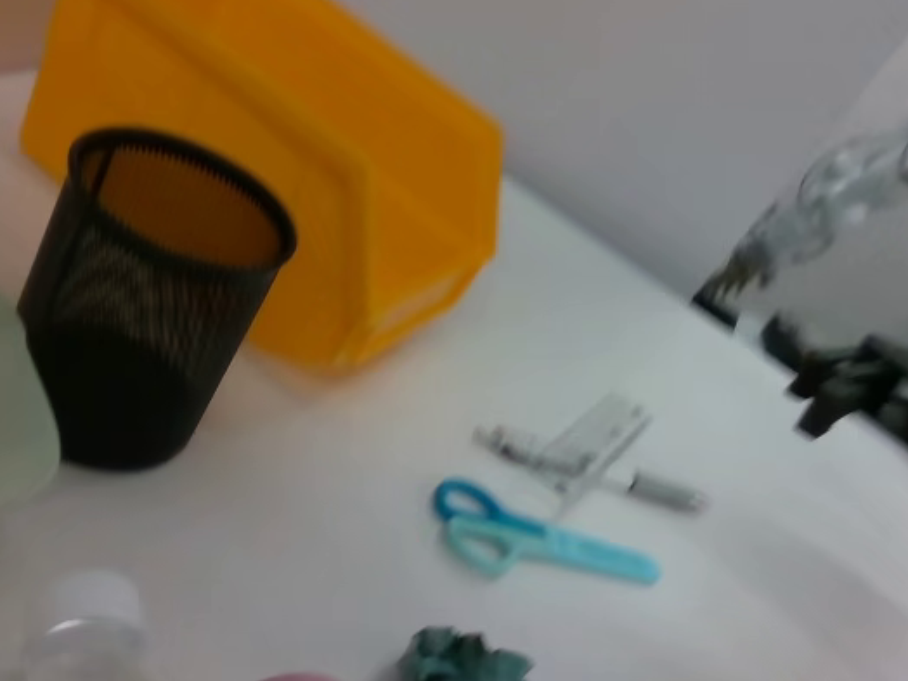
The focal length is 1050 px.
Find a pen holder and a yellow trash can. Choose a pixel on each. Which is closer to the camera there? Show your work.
Pen holder: pixel (163, 252), depth ~ 34.1 cm
Yellow trash can: pixel (186, 35), depth ~ 44.8 cm
Comparison: 34.1 < 44.8
Closer to the camera: pen holder
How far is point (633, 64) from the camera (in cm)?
80.6
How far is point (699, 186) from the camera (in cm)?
82.9
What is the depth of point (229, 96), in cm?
45.1
